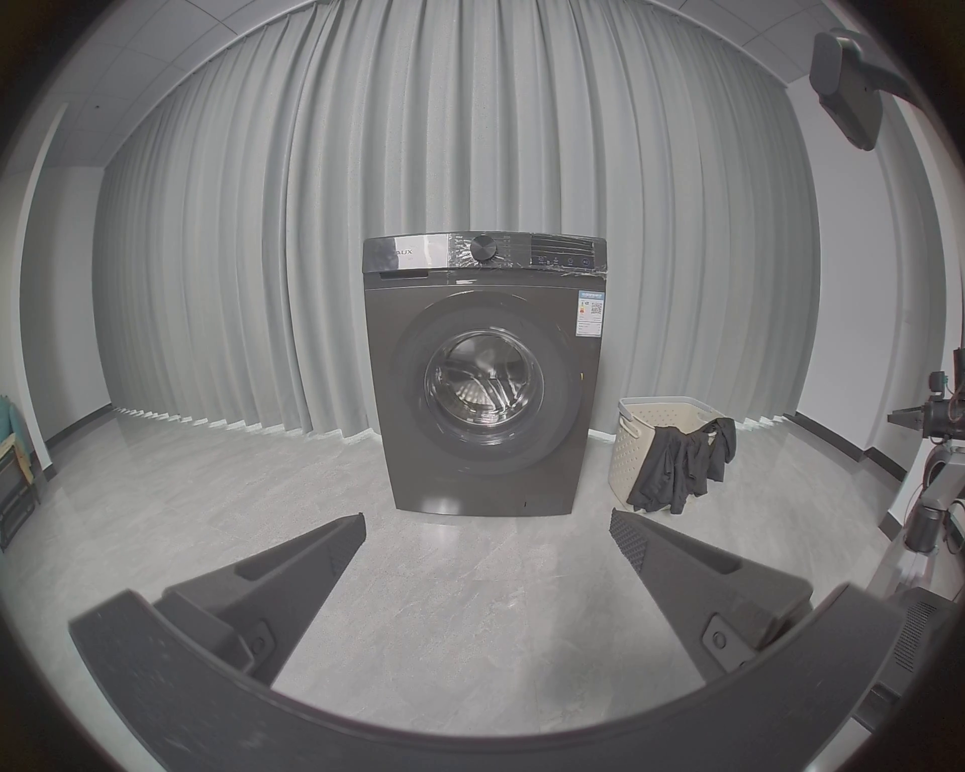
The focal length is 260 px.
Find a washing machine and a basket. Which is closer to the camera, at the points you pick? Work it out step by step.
Washing machine: at (487, 325), depth: about 58.5 cm
Basket: at (681, 408), depth: about 90.2 cm
Compare the depths: 58.5 < 90.2
Closer to the camera: washing machine
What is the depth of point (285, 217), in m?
0.913
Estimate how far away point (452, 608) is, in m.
0.517
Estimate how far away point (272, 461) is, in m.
1.031
